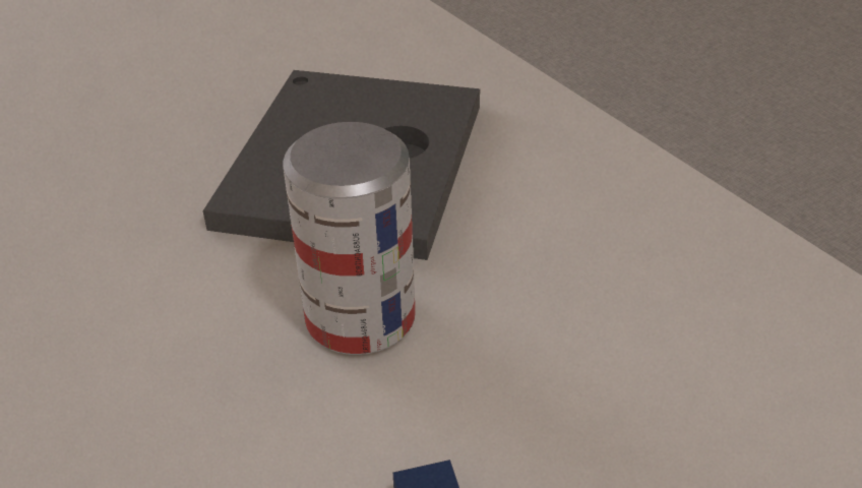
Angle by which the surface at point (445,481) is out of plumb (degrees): 90°
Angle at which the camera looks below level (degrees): 40°
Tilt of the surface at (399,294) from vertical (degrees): 0°
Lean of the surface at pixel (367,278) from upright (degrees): 0°
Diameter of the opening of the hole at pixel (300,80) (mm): 12 mm
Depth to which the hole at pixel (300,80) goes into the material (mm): 4 mm
